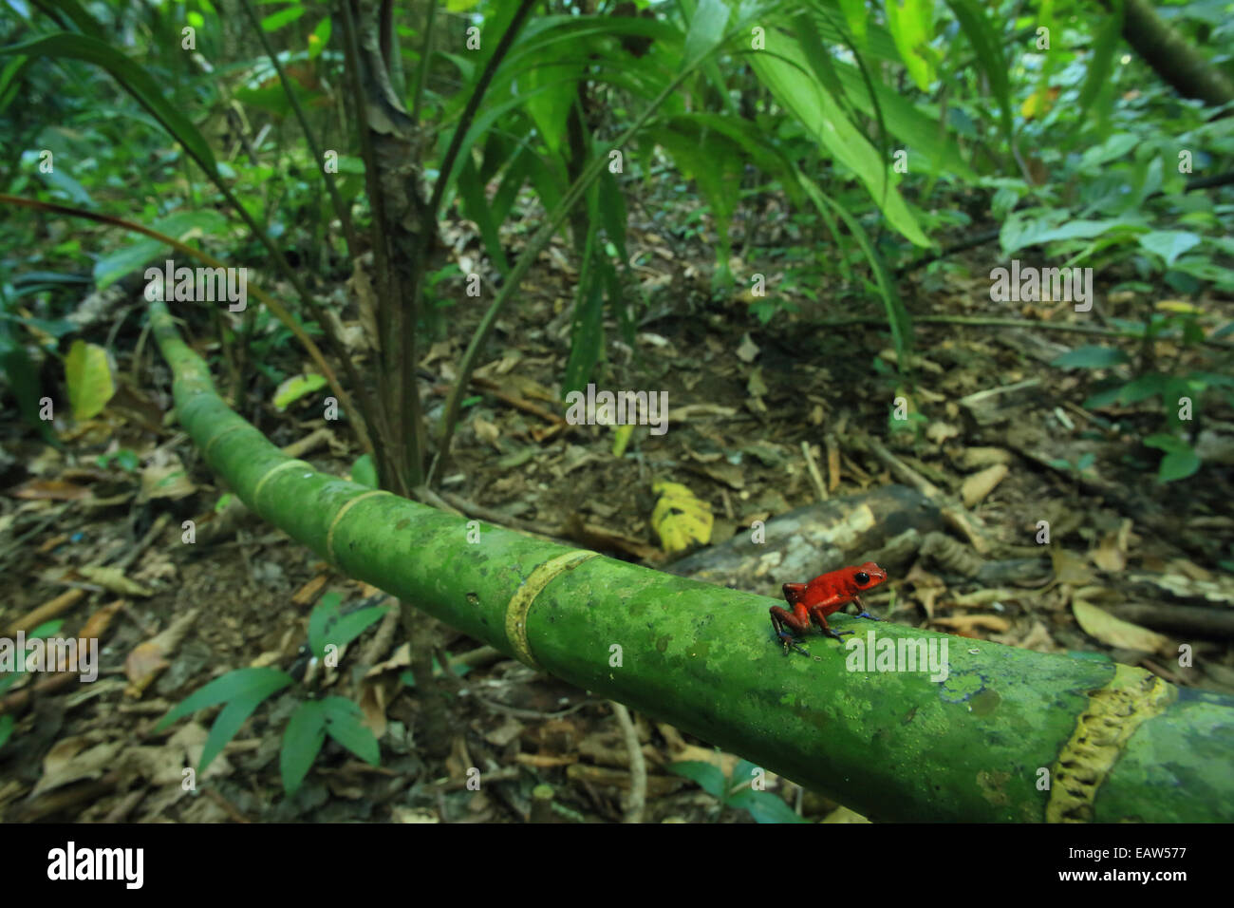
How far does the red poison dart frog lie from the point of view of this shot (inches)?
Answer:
5.5 in
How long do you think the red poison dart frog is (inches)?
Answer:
0.9 in
